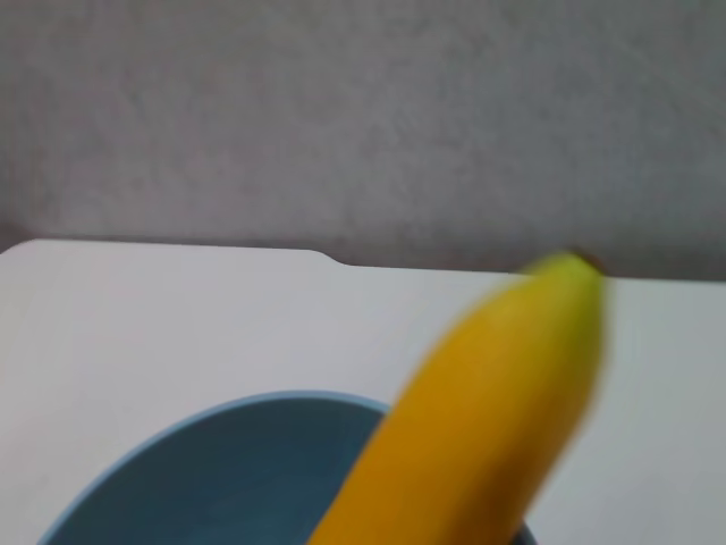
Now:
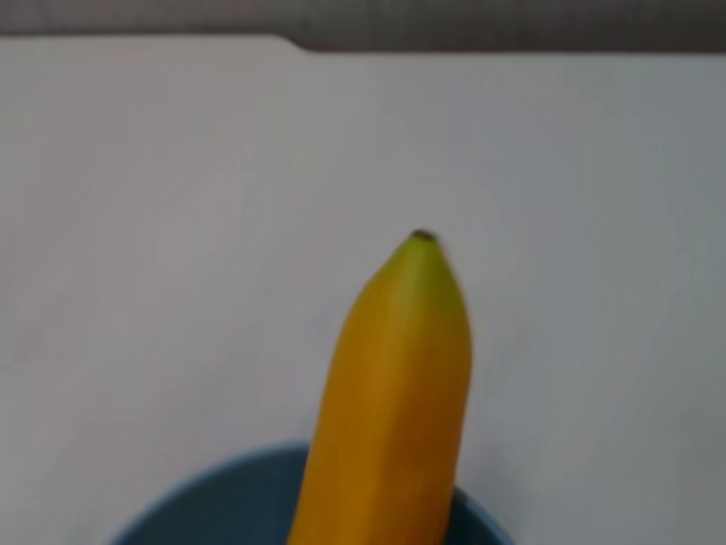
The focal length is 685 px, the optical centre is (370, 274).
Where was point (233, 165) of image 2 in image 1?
[269, 354]
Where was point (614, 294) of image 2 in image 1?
[630, 485]
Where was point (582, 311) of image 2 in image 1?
[602, 500]
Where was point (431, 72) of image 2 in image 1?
[449, 280]
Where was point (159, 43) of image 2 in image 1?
[204, 247]
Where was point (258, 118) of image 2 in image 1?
[293, 314]
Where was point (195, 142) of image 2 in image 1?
[235, 333]
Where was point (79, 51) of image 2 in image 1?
[130, 251]
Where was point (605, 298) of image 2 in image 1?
[622, 488]
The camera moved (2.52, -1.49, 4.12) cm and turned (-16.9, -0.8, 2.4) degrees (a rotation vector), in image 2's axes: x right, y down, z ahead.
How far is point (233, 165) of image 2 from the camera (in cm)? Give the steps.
Same point in image 1: (269, 354)
Lens distortion: small
With the camera's turn undone = (269, 354) rotated by (16.9, 0.8, -2.4) degrees = (277, 154)
Disparity in x = 277 - 233 = 44 px
Pixels from centre = 277 - 370 = -93 px
Depth = (focal length * move right - pixels from centre * move ahead) / disparity = (685 * 2.52 - (-93) * 4.12) / 44 = (1726.2 - (-383.16)) / 44 = 2109.36 / 44 = 47.9 cm
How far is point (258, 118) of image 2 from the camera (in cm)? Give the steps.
Same point in image 1: (293, 314)
Lens distortion: small
With the camera's turn undone = (293, 314) rotated by (16.9, 0.8, -2.4) degrees = (298, 112)
Disparity in x = 298 - 258 = 40 px
Pixels from centre = 298 - 370 = -72 px
Depth = (focal length * move right - pixels from centre * move ahead) / disparity = (685 * 2.52 - (-72) * 4.12) / 40 = (1726.2 - (-296.64)) / 40 = 2022.84 / 40 = 50.6 cm
